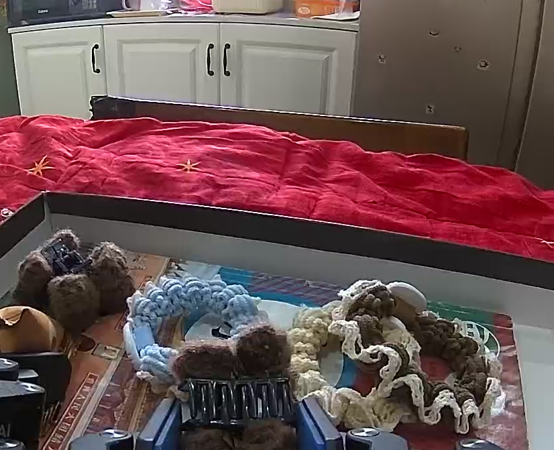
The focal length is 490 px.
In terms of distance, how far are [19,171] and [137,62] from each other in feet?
4.71

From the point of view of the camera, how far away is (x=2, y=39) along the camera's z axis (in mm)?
1845

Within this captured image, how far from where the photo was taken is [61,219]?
280mm

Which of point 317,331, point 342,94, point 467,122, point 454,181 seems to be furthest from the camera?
point 342,94

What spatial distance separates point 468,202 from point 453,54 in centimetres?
90.5

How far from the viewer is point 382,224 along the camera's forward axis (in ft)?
1.09

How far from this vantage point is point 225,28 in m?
1.58

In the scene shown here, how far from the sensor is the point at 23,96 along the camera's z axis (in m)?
1.86

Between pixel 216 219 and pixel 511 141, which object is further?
pixel 511 141

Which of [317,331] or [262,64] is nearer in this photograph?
[317,331]

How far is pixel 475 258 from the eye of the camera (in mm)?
243

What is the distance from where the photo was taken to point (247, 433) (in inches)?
5.14

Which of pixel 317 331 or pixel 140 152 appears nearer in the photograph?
pixel 317 331

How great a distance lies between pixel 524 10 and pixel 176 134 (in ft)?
3.28

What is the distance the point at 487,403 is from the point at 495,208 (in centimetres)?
22.9

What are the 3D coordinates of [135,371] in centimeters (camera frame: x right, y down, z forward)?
(-6.0, 6.2, 20.1)

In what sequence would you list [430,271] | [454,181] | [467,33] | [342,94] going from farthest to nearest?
[342,94] → [467,33] → [454,181] → [430,271]

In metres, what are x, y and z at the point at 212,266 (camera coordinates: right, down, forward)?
(-0.034, 0.022, 0.267)

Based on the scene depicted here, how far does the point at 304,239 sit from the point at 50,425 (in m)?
0.15

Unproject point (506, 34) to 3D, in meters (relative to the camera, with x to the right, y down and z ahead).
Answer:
(0.559, -0.477, 1.070)

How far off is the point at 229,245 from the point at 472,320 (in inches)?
5.24

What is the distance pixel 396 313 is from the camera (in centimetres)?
20.1

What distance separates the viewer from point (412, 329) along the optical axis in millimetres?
205
